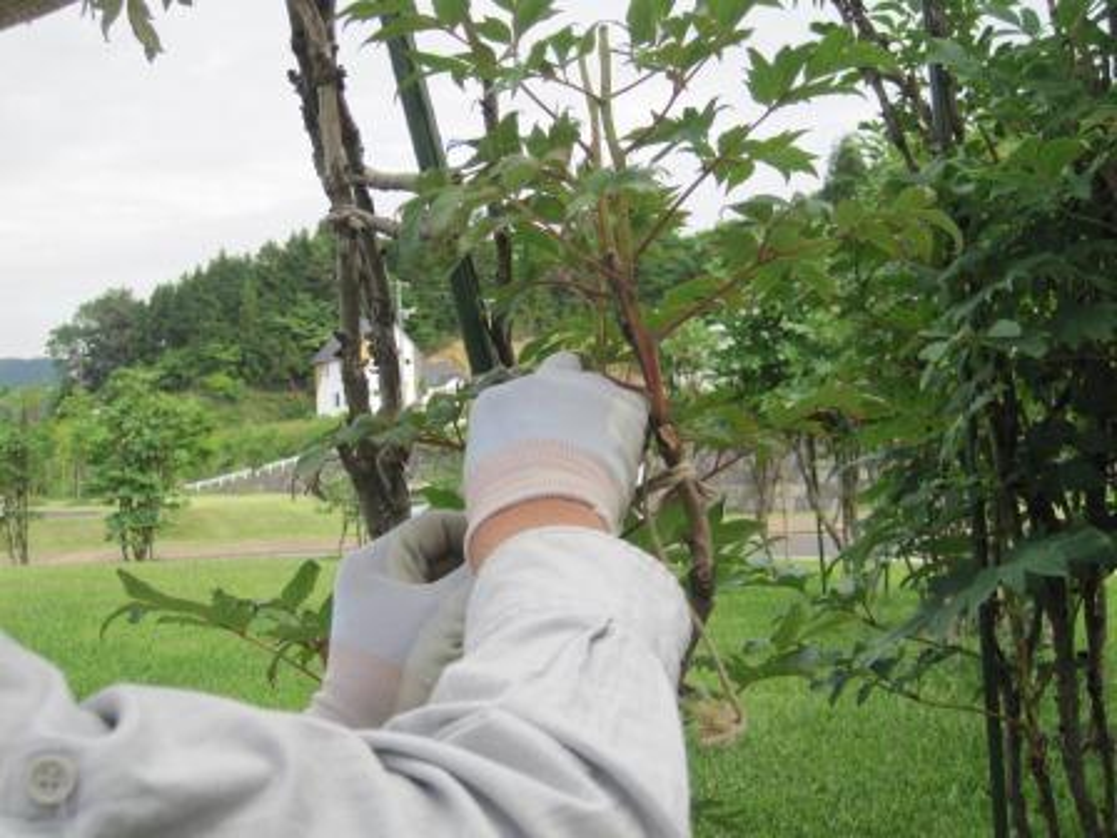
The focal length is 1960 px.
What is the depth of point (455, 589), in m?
1.11
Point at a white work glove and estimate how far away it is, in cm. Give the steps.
Position in the image: (395, 622)
Edges: (347, 724), (445, 512)
Apparent span = sqrt((445 - 347)**2 + (724 - 512)**2) = 234 px
Physical span ~ 13.3 cm
Depth = focal length * physical span / apparent span = 1960 * 13.3 / 234 = 111.4 cm
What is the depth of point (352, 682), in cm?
111.4
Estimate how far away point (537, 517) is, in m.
1.09
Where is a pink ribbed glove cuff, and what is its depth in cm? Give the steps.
Position in the image: (542, 482)
Edges: (467, 482), (627, 487)
Apparent span = sqrt((627 - 467)**2 + (487 - 482)**2) = 160 px
Physical span ~ 9.0 cm
Depth = focal length * physical span / apparent span = 1960 * 9.0 / 160 = 110.2 cm
